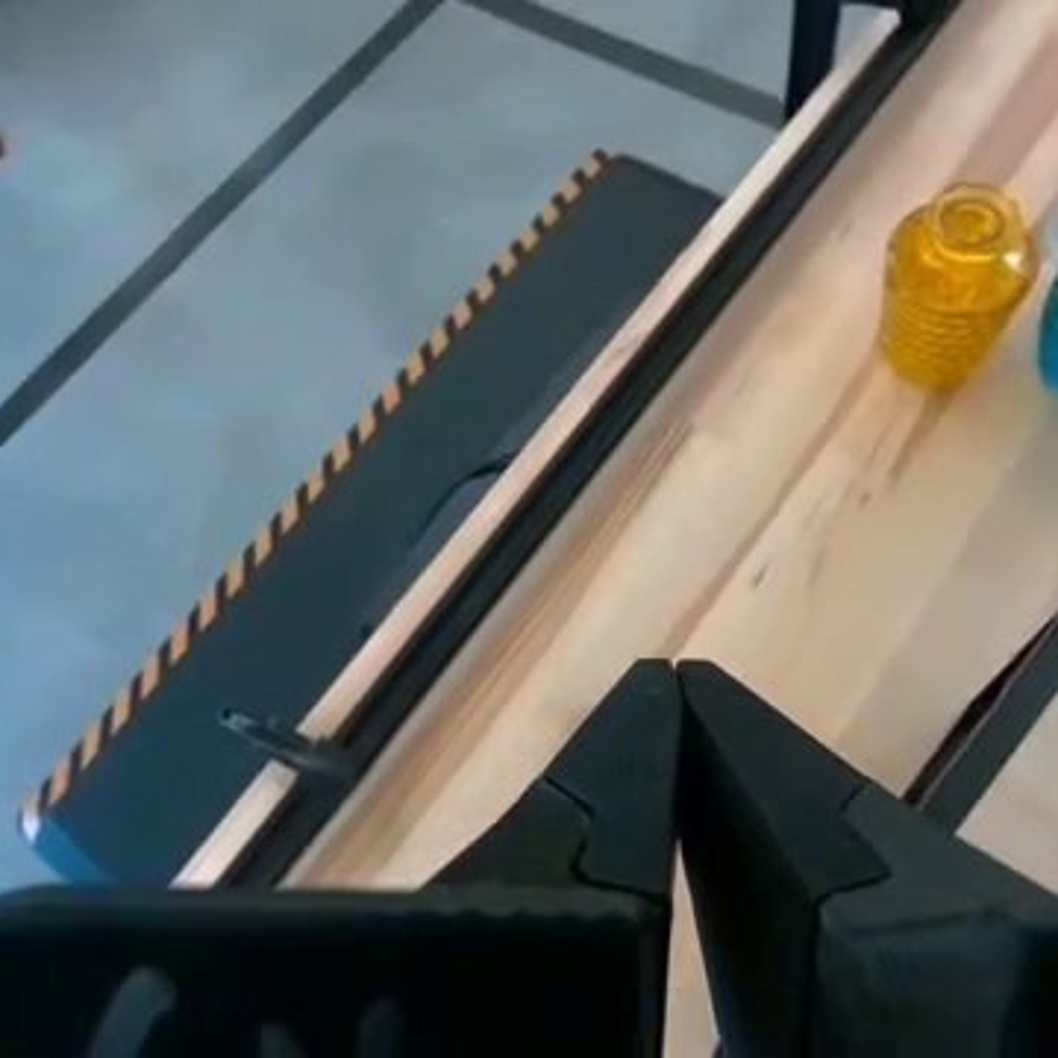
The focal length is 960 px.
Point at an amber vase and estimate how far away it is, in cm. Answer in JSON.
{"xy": [959, 260], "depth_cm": 44.9}
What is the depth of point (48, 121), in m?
2.043
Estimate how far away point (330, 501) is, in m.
1.536
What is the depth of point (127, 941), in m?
0.034
